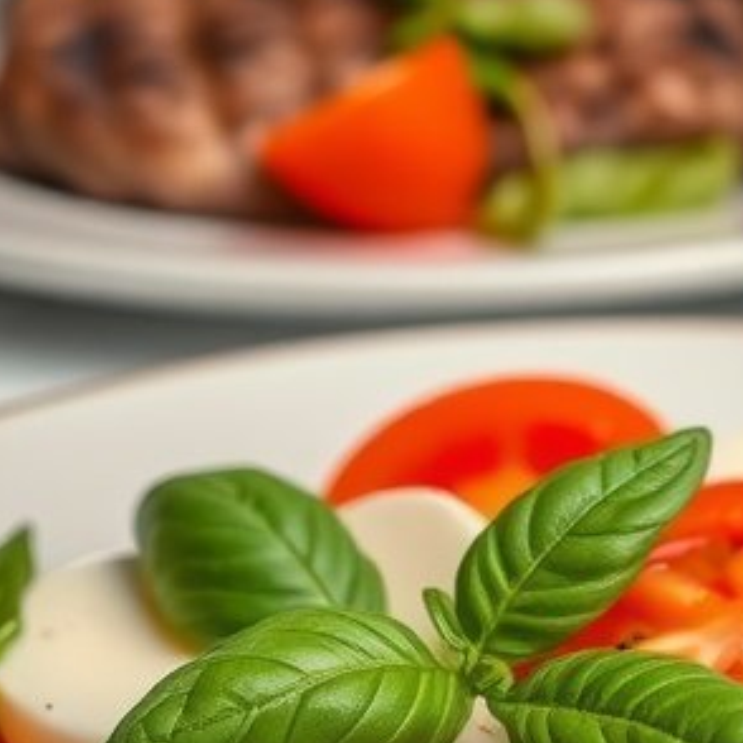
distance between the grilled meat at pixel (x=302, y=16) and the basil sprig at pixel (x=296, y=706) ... 18.9 inches
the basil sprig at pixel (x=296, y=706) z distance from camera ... 25.0 inches
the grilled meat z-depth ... 42.9 inches
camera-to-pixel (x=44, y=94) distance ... 40.8 inches
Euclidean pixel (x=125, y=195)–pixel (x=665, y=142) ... 5.0 inches
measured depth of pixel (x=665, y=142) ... 41.8 inches
